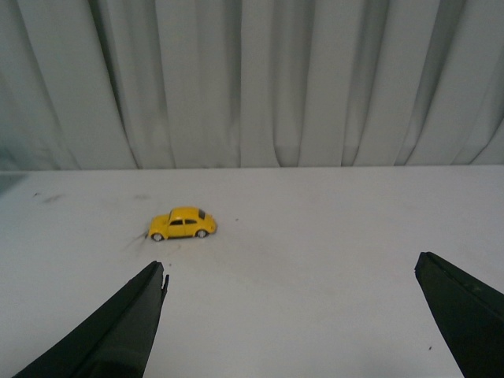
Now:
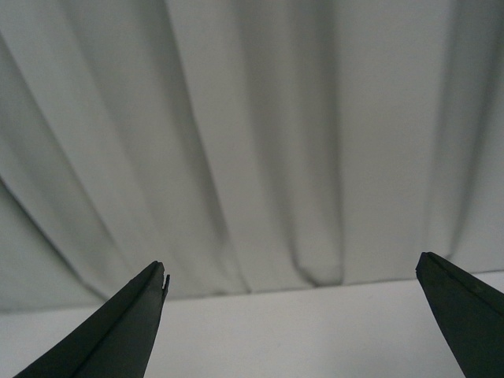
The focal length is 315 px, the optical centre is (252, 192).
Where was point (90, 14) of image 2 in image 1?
out of view
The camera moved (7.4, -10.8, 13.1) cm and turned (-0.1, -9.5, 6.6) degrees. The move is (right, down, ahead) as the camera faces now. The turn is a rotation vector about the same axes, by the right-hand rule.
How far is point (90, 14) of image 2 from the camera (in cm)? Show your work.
In image 1: out of view, so can't triangulate
Depth by eye ≈ 23.2 cm
